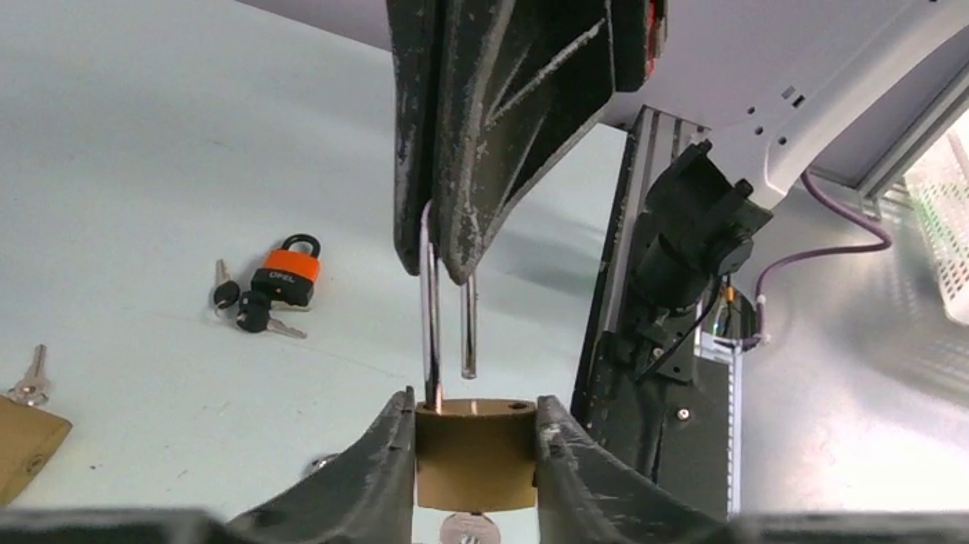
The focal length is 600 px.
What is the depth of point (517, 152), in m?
0.155
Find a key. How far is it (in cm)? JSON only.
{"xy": [29, 392], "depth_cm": 40.0}
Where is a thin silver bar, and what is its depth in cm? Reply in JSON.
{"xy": [429, 261], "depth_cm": 13.9}
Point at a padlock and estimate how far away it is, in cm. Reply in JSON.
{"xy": [286, 275], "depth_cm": 46.9}
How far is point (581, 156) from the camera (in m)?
0.677
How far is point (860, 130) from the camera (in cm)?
69.6
